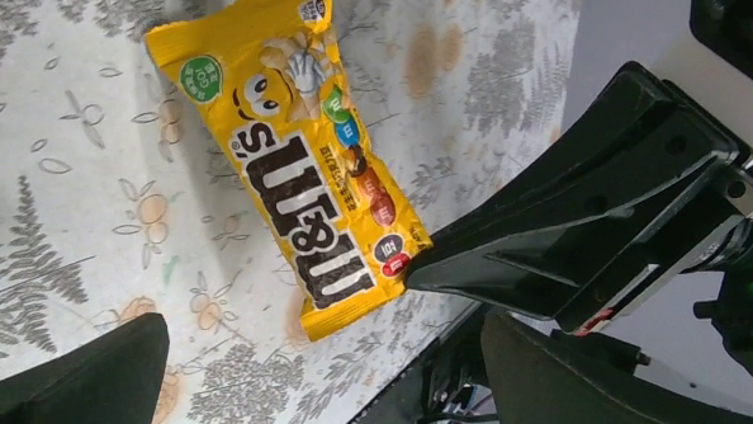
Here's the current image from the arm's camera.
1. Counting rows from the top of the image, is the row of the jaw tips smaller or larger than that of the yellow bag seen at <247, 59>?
Larger.
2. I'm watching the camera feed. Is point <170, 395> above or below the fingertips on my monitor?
Below.
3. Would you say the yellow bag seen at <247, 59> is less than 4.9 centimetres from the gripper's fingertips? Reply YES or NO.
NO.
